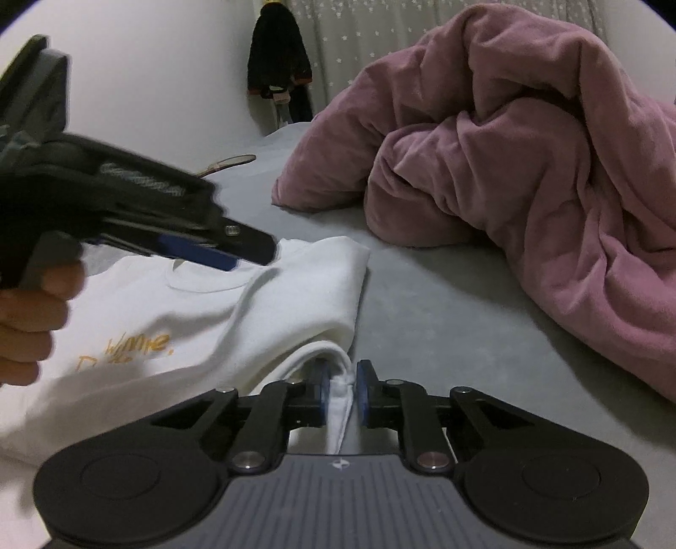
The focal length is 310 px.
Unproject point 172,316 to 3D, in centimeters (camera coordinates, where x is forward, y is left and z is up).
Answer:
(24.2, 14.4, -2.0)

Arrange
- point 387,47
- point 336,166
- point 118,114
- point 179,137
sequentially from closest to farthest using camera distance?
point 336,166, point 118,114, point 179,137, point 387,47

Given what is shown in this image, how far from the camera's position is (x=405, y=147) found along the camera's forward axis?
24.2 cm

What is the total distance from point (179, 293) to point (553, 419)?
307 millimetres

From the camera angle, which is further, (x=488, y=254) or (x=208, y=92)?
(x=208, y=92)

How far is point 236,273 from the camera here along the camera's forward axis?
281mm

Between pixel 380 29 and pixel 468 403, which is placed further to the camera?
pixel 380 29

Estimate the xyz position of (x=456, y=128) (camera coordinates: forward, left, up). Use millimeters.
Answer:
(193, -84, 118)

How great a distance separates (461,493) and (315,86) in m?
2.561

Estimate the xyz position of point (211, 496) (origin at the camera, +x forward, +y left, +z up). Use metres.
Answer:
(0.043, 0.023, -0.036)

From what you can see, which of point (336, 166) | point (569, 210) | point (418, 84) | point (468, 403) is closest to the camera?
point (468, 403)

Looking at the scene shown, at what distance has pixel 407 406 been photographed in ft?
0.265

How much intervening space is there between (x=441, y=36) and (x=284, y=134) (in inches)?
44.84

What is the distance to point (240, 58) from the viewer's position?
174.6cm

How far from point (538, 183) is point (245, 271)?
25.3 centimetres

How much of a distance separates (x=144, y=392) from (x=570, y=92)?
12.90 inches

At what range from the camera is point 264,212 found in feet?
1.428

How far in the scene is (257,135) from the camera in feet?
7.069

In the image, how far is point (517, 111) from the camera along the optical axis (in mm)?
154

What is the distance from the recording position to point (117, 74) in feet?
3.047

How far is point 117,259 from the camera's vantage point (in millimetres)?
381

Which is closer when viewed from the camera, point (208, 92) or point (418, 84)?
point (418, 84)

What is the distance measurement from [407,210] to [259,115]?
2375mm
